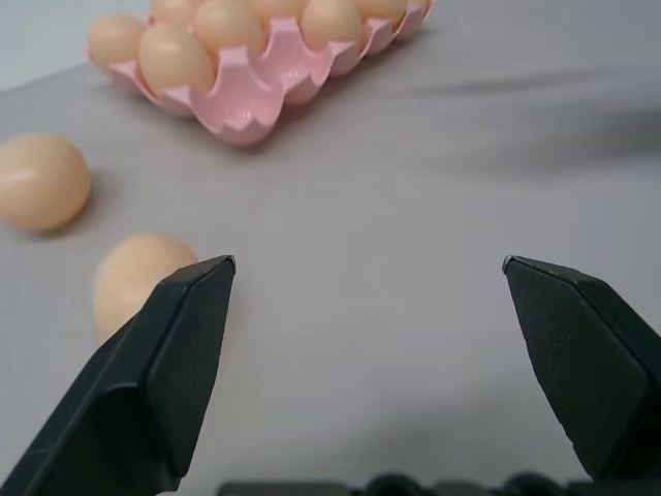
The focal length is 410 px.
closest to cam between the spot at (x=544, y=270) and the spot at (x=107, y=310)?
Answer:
the spot at (x=544, y=270)
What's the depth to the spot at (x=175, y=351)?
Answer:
6.6cm
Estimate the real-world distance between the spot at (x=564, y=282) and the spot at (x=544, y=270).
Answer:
0.9cm
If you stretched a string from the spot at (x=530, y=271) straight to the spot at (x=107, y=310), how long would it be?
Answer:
13.3cm
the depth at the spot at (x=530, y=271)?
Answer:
9.3cm
